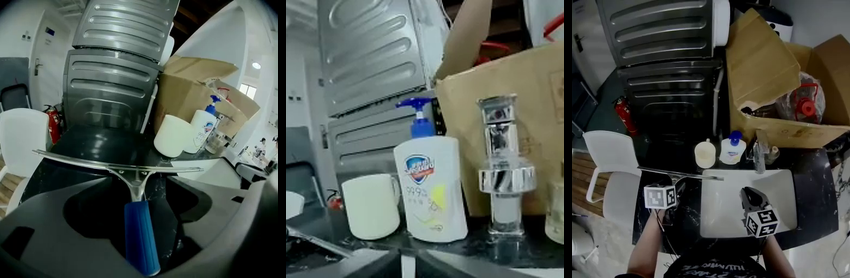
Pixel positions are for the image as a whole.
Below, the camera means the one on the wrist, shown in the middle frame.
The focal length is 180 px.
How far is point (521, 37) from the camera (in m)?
1.532
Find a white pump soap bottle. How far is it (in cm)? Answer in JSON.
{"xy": [429, 188], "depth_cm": 22.6}
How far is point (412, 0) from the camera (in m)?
0.555
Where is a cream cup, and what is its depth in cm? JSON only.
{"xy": [372, 205], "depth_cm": 27.6}
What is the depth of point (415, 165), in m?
0.232
